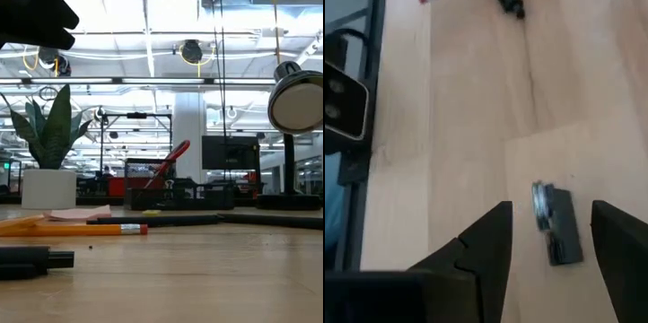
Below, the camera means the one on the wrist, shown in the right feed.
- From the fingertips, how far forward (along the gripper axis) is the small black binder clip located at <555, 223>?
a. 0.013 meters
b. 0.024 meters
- a
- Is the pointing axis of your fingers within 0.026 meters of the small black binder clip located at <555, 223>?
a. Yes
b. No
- a
